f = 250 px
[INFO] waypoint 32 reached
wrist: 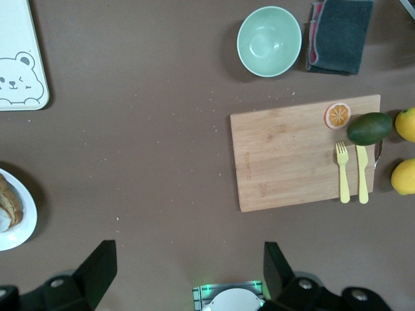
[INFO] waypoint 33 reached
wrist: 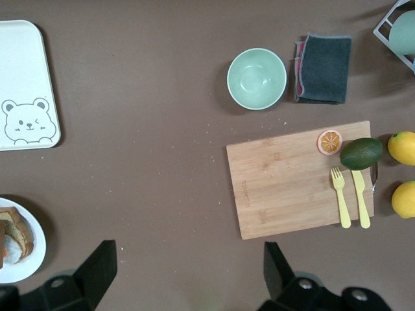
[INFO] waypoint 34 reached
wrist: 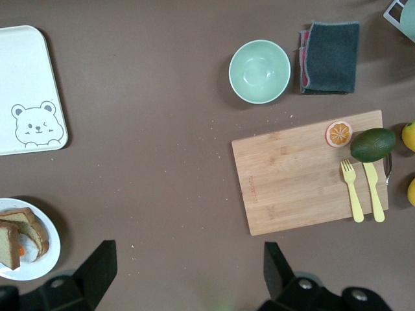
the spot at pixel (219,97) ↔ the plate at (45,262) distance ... 60 cm
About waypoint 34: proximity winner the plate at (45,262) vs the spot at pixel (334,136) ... The spot at pixel (334,136)
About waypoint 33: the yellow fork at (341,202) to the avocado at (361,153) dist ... 14 cm
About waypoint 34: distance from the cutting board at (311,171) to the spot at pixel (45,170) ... 63 cm
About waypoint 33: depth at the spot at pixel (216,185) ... 60 cm
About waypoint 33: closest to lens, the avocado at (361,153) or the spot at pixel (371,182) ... The avocado at (361,153)
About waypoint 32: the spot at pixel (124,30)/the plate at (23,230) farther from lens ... The plate at (23,230)
